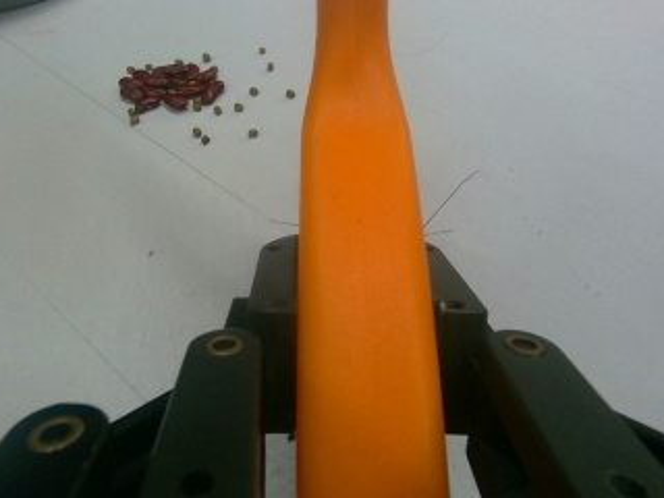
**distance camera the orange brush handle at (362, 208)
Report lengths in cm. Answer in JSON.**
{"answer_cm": 8.5}

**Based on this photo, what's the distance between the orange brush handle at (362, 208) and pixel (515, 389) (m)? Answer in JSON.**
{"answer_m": 0.040}

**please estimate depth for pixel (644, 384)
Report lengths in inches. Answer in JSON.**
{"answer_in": 6.9}

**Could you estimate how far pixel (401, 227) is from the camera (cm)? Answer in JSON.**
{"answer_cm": 8.3}

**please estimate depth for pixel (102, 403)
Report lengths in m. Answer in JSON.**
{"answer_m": 0.169}

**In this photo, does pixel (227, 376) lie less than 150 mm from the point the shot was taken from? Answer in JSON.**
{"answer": true}

